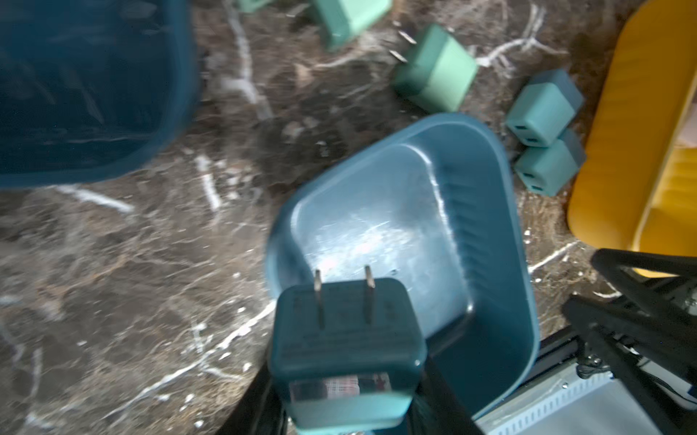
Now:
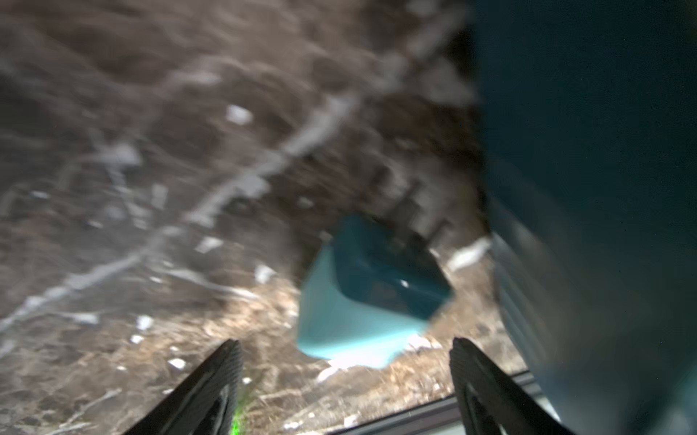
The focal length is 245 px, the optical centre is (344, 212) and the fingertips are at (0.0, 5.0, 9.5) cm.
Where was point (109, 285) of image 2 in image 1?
[179, 379]
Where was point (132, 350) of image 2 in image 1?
[178, 416]
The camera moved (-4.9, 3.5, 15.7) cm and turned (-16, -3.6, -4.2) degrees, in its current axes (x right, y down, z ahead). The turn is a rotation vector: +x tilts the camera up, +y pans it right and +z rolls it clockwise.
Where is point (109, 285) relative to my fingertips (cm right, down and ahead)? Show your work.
Match in image 1: (179, 379)
Lens distortion: small
Corrected for the turn = (179, 379) rotated by (16, 3.6, 4.2) degrees = (211, 279)
Disparity in x = 211 - 109 = 102 px
Pixels from centre = 211 - 344 = -133 px
Depth = (focal length * move right - pixels from centre * move ahead) / disparity = (245 * (-4.9) - (-133) * 15.7) / 102 = (-1200.5 - (-2088.1)) / 102 = 887.6 / 102 = 8.7 cm
Right of the camera = (x - centre x) * depth / focal length = (109 - 344) * 8.7 / 245 = -8.3 cm
Down from the camera = (y - centre y) * depth / focal length = (285 - 212) * 8.7 / 245 = 2.6 cm
From the fingertips = (right, down, depth) - fingertips = (-8.3, 2.6, 8.7) - (0.0, 5.0, 9.5) = (-8.3, -2.4, -0.8) cm
Between the fingers? no
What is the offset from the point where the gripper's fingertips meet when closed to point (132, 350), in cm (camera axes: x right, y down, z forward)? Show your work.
Match in image 1: (178, 416)
Lens distortion: small
Corrected for the turn = (178, 416) rotated by (16, 3.6, 4.2) degrees = (213, 306)
Disparity in x = 213 - 132 = 81 px
Pixels from centre = 213 - 344 = -131 px
Depth = (focal length * move right - pixels from centre * move ahead) / disparity = (245 * (-4.9) - (-131) * 15.7) / 81 = (-1200.5 - (-2056.7)) / 81 = 856.2 / 81 = 10.6 cm
Right of the camera ~ -9.2 cm
Down from the camera ~ 5.6 cm
From the fingertips = (right, down, depth) - fingertips = (-9.2, 5.6, 10.6) - (0.0, 5.0, 9.5) = (-9.2, 0.6, 1.1) cm
Between the fingers? no
